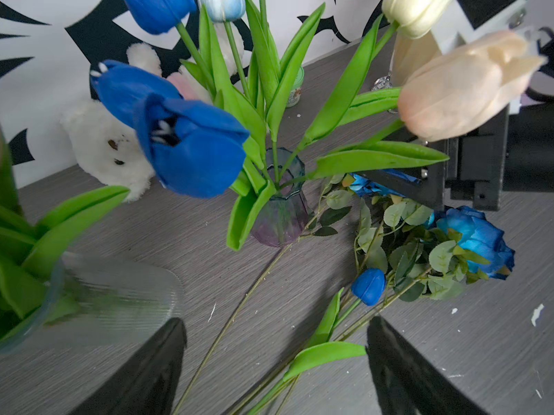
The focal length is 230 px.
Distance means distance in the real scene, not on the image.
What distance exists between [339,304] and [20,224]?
30.9 cm

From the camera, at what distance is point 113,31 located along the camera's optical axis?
0.31 metres

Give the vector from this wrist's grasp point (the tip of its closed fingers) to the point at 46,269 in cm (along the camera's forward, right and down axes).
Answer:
(3.8, -13.5, -1.3)

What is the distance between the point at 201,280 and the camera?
343 millimetres

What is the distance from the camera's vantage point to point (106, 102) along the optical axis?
11.0cm

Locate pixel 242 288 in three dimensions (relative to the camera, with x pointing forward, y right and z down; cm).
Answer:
(33.9, -5.1, 11.0)

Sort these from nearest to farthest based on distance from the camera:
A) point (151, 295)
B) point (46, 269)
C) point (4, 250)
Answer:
point (4, 250) → point (46, 269) → point (151, 295)

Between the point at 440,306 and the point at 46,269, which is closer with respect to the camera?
the point at 46,269

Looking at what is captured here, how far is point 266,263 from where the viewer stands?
1.159 feet

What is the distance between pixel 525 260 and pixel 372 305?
0.26 metres

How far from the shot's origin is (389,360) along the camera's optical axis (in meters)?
0.08

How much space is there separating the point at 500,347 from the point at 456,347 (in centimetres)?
5.6

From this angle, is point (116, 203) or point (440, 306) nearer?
point (116, 203)

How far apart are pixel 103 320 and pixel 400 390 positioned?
248mm

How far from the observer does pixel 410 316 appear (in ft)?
1.08

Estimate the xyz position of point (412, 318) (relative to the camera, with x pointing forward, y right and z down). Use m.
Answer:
(0.328, 0.185, 0.142)

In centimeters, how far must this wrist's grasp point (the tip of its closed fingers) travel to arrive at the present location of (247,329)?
25.1

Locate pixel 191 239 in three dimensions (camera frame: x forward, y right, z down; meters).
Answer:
(0.365, -0.135, 0.047)

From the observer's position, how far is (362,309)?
1.089 ft

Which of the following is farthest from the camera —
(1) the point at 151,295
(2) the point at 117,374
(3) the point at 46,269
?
(1) the point at 151,295

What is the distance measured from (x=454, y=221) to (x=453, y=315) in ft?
0.43

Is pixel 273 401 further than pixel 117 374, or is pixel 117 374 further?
pixel 273 401

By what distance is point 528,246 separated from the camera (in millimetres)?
365

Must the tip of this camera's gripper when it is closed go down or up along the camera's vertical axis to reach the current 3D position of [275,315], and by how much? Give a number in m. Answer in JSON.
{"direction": "down", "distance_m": 0.092}

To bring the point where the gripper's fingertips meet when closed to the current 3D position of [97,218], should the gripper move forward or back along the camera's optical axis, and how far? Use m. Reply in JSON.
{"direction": "forward", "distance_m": 0.022}

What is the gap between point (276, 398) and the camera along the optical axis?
29.3cm

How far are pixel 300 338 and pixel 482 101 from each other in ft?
1.02
